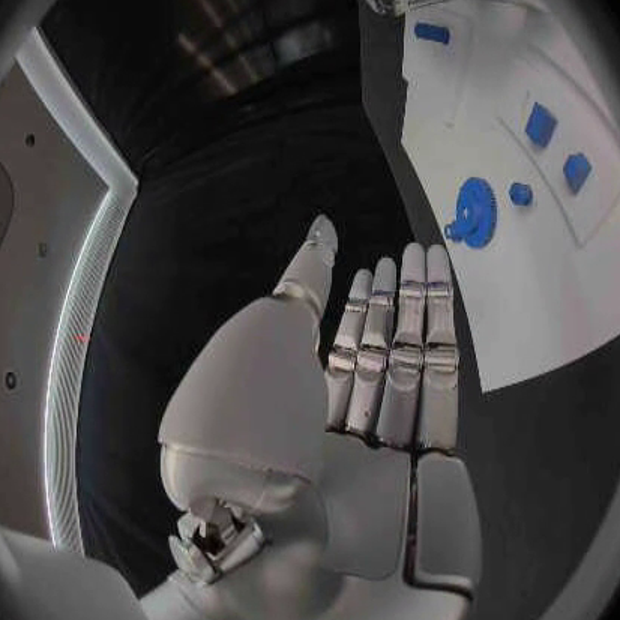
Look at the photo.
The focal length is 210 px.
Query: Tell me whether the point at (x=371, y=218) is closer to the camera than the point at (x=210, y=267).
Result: Yes
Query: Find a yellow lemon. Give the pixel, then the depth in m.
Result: Not in the image
